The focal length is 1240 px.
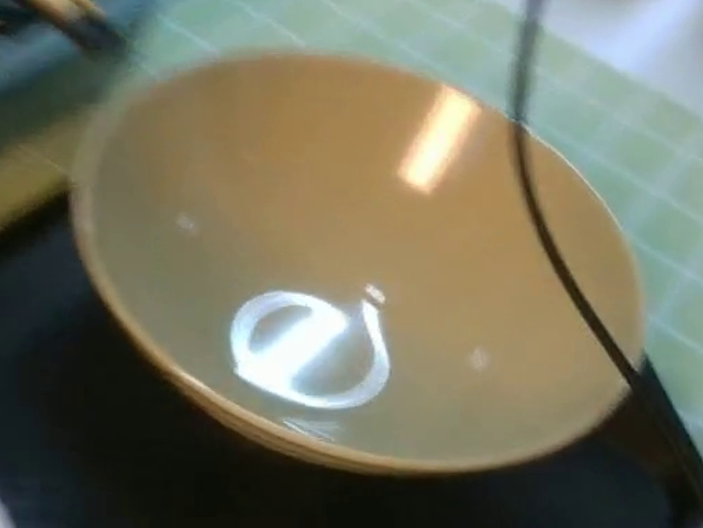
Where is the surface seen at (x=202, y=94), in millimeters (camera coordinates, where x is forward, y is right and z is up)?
(518, -62, 70)

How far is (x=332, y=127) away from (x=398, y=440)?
146 mm

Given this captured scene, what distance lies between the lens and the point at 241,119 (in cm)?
53.2

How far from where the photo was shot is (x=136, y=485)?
459mm

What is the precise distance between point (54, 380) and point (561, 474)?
21.1 cm

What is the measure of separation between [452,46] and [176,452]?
365mm

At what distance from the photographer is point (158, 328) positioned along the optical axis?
47.3 cm

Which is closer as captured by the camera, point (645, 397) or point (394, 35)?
point (645, 397)

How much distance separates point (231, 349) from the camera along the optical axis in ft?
1.685

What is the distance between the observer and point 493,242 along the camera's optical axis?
0.534 metres

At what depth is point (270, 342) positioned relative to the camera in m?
0.522

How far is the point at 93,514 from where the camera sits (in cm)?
44.4

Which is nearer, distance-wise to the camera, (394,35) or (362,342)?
(362,342)

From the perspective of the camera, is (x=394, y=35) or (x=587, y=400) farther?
(x=394, y=35)

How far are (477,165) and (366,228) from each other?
0.175ft

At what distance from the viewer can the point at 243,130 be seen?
53.4 cm

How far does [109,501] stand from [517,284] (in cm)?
18.8

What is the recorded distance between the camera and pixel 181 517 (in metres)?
0.455

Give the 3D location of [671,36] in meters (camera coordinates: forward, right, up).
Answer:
(0.826, 0.196, 0.140)

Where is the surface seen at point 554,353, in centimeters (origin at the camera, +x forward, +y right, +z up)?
(48.8, 7.6, -3.4)

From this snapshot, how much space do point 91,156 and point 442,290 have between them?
16.3 cm
